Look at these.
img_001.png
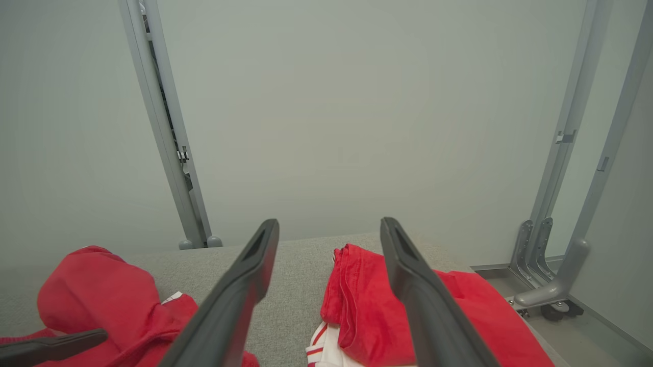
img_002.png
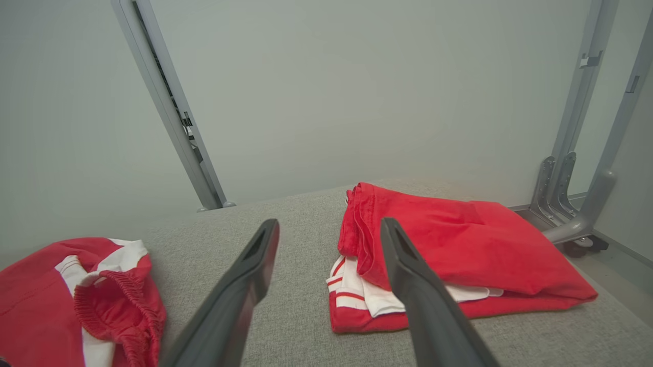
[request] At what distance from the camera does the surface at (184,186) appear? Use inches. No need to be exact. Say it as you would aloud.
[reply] twenty-seven inches
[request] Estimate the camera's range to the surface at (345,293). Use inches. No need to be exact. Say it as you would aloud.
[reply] eight inches
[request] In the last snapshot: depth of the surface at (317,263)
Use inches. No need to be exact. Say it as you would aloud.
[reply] ten inches
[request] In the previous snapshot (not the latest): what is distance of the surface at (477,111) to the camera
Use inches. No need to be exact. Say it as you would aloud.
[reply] twenty-four inches
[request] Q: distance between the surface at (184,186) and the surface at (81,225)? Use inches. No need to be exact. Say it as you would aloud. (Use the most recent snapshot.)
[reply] fourteen inches
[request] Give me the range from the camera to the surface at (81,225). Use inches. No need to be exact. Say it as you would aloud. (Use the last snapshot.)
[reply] twenty-eight inches
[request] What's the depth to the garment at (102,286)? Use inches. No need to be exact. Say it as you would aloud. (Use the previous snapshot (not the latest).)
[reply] nine inches
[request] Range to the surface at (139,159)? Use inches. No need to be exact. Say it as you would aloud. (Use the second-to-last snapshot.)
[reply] twenty-four inches
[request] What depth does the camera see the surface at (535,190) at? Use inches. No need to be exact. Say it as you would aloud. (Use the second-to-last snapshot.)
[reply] twenty-eight inches
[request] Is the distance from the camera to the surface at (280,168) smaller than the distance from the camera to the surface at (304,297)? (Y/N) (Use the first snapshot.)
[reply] N
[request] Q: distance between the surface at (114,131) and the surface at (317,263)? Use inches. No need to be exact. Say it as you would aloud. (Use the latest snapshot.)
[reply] twenty-five inches
